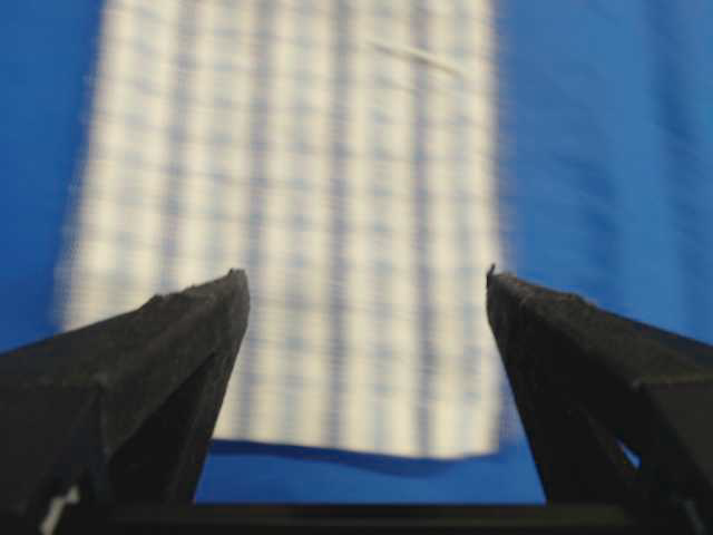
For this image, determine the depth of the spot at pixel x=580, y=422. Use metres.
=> That's 0.118 m.
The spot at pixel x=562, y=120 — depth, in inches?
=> About 9.4 in from the camera.
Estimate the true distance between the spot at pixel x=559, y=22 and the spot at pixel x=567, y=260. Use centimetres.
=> Straight line: 8.6 cm.
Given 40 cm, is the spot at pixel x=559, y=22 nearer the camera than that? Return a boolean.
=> True
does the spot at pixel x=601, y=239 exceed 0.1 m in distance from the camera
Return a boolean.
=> True
